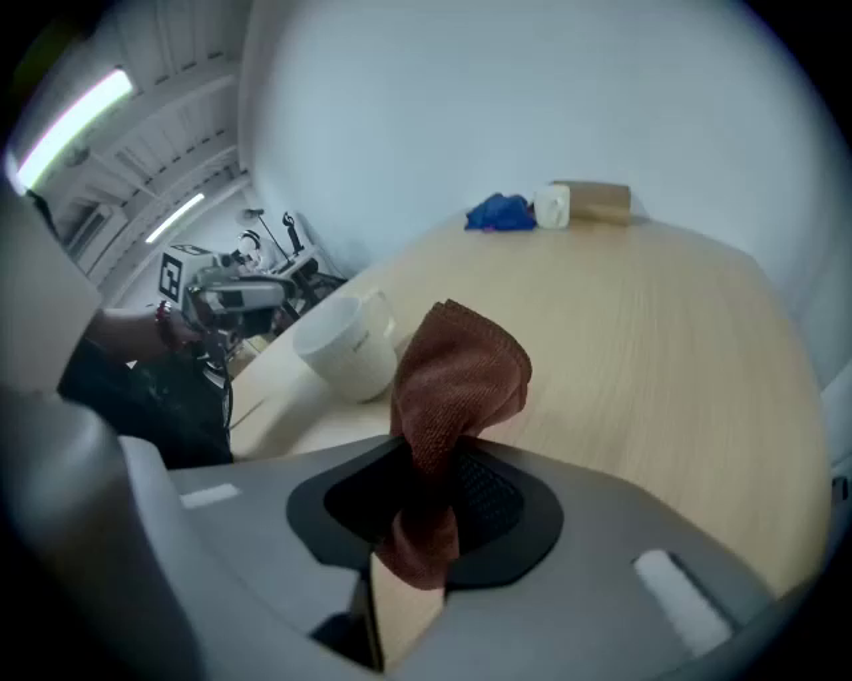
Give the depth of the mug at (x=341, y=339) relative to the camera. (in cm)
Its depth is about 17.7 cm.
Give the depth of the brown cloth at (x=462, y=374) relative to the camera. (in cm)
Its depth is about 9.9 cm.
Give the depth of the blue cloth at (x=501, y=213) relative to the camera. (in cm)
Its depth is about 44.8 cm.
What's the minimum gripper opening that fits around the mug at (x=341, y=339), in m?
0.096 m or so.
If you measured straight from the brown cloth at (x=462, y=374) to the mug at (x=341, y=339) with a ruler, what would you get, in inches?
Approximately 4.9 in.
